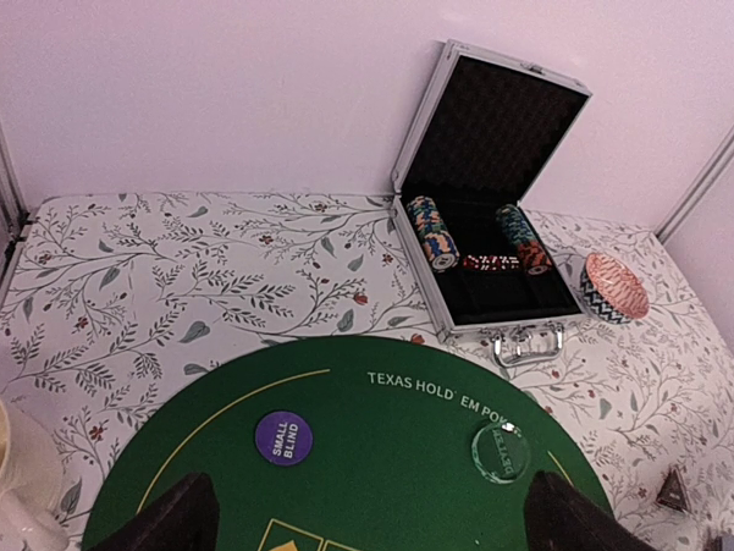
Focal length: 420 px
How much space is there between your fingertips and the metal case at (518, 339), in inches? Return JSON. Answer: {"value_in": 15.6}
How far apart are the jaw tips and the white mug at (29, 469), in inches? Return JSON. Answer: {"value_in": 11.5}
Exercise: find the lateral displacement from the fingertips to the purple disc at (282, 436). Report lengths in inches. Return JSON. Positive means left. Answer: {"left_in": 2.9}
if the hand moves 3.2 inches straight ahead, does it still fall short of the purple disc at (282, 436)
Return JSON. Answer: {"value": true}
